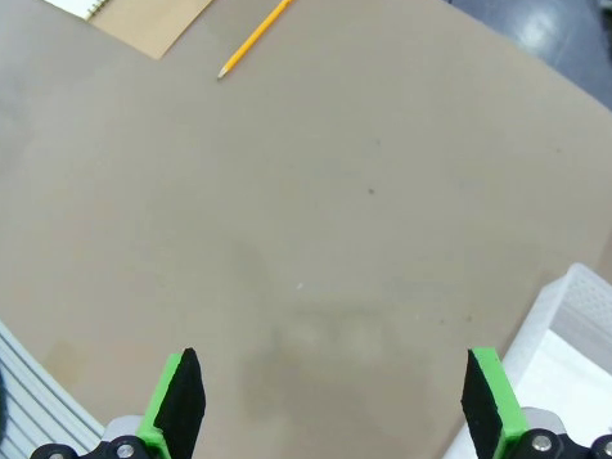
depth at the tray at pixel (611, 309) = 35.5 centimeters.
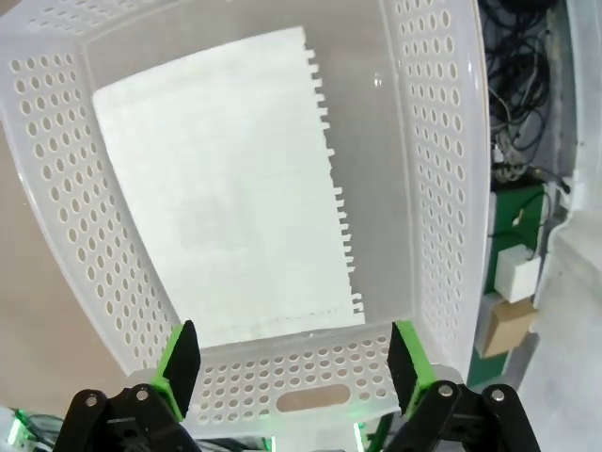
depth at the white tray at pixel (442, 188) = 17.5 centimeters.
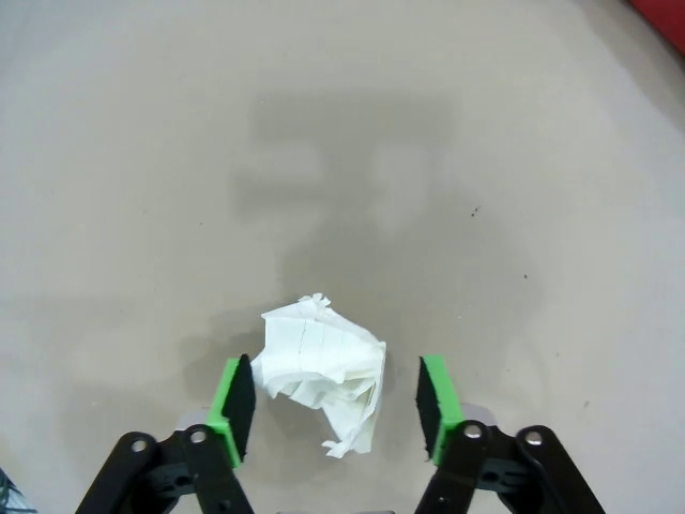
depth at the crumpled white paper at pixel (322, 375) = 13.1 centimeters.
